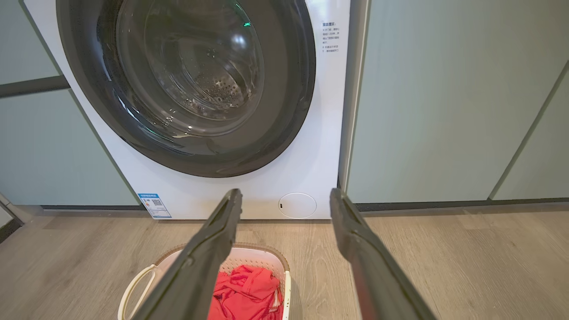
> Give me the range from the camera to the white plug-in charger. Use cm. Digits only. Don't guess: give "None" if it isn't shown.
None
> Any basket in view?
Yes.
> Please tell me the depth of the spot at pixel (68, 51) as seen from the camera. Use cm. Digits only.
40.7
> distance camera the spot at pixel (312, 124)
Use cm. Digits only.
49.7
